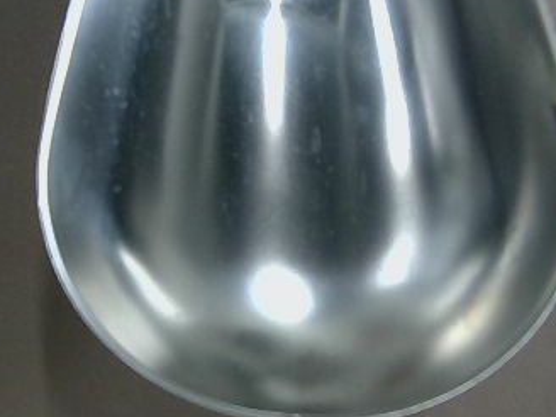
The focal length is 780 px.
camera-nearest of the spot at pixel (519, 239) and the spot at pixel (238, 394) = spot at pixel (238, 394)
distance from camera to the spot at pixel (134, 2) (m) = 0.154
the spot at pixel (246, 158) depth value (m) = 0.145
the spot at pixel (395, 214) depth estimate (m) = 0.144
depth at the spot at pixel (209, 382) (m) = 0.127
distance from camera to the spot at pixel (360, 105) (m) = 0.149
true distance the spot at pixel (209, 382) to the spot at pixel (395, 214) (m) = 0.046
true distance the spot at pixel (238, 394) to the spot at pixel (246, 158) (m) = 0.044
